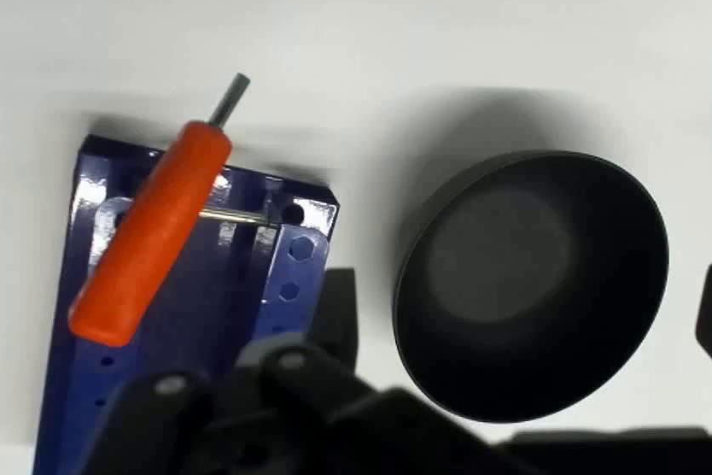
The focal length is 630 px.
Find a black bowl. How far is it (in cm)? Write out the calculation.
Location: (500, 255)
Edge pixels: (473, 420), (584, 154)
Apparent span = sqrt((584 - 473)^2 + (420 - 154)^2) = 288 px
Physical span ≈ 14.9 cm
Distance = focal length * physical span / apparent span = 630 * 14.9 / 288 = 32.6 cm
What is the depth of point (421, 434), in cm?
8.6
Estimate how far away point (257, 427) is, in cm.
11.0
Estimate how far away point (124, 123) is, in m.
0.27
